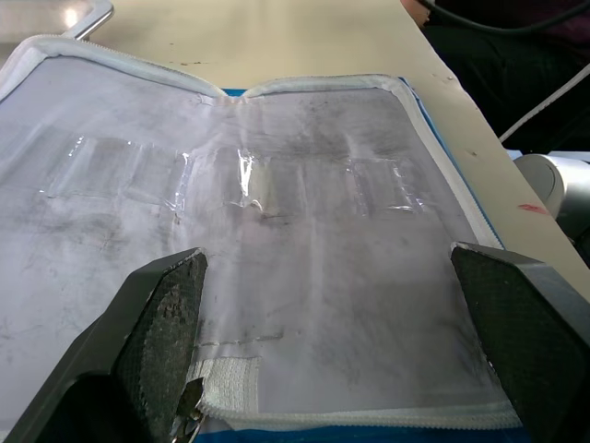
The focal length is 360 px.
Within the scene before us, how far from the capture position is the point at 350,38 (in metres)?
0.250

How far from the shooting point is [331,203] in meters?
0.117

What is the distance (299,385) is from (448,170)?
0.092m

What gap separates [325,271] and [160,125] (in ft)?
0.292

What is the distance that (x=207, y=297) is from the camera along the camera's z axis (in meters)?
0.095

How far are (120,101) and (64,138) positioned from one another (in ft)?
0.104

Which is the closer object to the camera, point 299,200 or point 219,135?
point 299,200

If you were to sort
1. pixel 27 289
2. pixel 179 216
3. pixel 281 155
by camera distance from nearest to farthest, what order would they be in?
pixel 27 289, pixel 179 216, pixel 281 155

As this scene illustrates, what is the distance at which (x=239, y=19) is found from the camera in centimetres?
27.6

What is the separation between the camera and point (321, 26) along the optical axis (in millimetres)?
266

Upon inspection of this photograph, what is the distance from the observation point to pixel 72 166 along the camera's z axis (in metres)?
0.117

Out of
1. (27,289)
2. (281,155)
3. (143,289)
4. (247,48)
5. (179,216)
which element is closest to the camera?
(143,289)

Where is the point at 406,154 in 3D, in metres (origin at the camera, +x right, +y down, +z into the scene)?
(0.041, -0.024, 0.136)

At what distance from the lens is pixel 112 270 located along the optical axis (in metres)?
0.097

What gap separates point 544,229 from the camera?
0.396 ft

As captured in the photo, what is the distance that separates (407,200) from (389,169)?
0.053ft

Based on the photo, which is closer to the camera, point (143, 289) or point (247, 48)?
point (143, 289)

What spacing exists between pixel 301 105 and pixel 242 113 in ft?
0.087

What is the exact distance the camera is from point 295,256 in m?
0.104

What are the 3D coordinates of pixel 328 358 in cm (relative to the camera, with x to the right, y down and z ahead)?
(0.8, 3.2, 8.4)

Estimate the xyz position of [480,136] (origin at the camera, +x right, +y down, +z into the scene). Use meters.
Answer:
(0.081, -0.036, 0.159)

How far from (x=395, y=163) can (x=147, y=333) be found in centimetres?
10.0

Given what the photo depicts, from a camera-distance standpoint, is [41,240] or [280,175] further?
[280,175]
